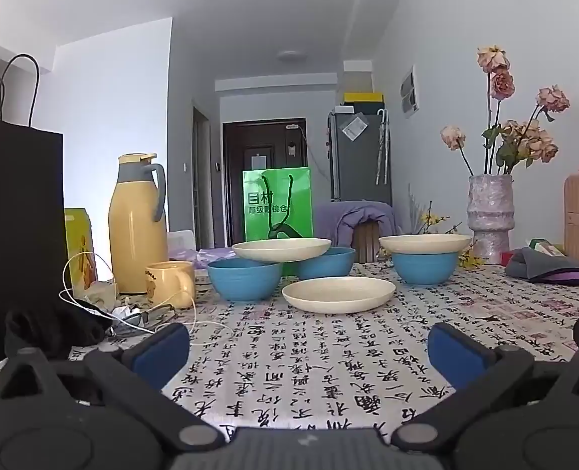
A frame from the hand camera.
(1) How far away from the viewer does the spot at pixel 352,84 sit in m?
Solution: 3.98m
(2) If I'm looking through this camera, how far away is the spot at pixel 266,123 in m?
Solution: 5.21m
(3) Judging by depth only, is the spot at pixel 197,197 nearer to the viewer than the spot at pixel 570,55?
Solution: no
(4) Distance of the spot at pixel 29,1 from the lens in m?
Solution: 2.06m
